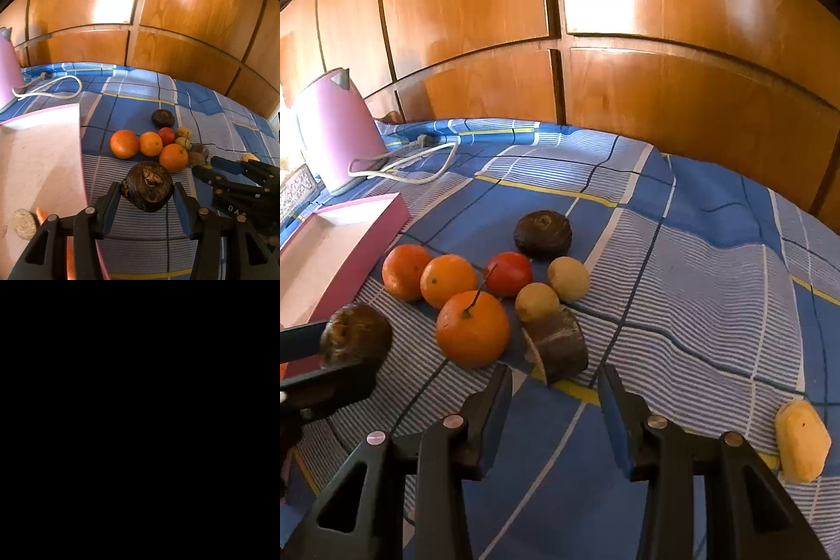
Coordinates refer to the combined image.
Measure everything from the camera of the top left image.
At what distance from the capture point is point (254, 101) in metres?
0.41

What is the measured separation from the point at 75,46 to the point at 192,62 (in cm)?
37.4

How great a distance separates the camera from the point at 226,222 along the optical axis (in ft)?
0.19

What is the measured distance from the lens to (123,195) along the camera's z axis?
0.11m

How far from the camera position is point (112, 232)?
4.58 inches

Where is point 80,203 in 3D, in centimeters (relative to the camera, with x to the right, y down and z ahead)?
(-7.0, 7.1, 12.8)

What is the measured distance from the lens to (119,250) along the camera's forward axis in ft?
0.34

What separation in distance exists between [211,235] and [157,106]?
264 millimetres

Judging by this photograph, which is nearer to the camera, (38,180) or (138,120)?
(38,180)

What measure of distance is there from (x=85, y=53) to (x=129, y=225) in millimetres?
450

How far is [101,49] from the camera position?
0.33 m

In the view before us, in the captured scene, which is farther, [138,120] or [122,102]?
[122,102]

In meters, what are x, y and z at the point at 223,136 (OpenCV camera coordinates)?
(0.186, -0.010, 0.253)

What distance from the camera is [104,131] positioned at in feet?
0.70

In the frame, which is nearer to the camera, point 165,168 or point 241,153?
point 165,168

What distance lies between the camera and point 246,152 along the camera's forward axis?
0.24 metres

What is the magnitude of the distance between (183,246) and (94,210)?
119 millimetres

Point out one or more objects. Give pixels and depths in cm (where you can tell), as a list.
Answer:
- white cord [61, 96]
- grey disc [24, 224]
- red fruit [166, 135]: 20.5 cm
- pink tray [35, 155]: 15.5 cm
- carrot [42, 215]: 8.9 cm
- dark wrinkled round fruit [147, 185]: 10.5 cm
